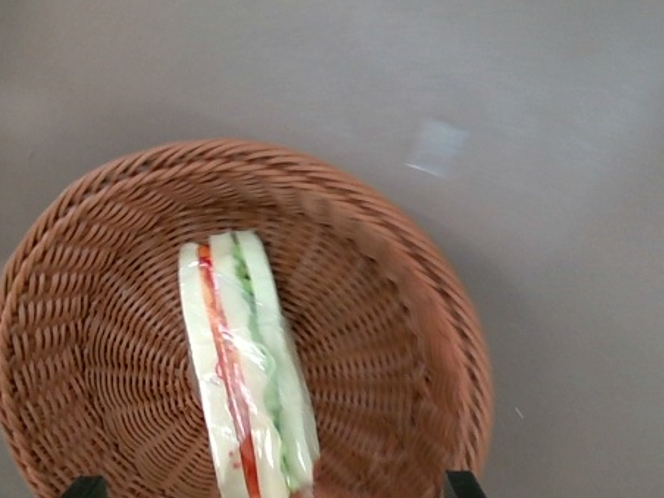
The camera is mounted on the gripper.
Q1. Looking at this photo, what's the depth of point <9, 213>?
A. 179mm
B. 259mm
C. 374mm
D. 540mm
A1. C. 374mm

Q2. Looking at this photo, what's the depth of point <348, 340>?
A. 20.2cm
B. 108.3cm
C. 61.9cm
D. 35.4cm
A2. D. 35.4cm

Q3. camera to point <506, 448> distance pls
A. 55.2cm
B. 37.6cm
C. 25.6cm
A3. B. 37.6cm

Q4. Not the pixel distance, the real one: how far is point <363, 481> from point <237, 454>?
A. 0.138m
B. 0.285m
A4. A. 0.138m

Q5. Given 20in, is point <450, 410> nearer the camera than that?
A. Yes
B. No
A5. A. Yes

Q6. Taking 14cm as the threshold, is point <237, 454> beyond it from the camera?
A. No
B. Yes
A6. B. Yes

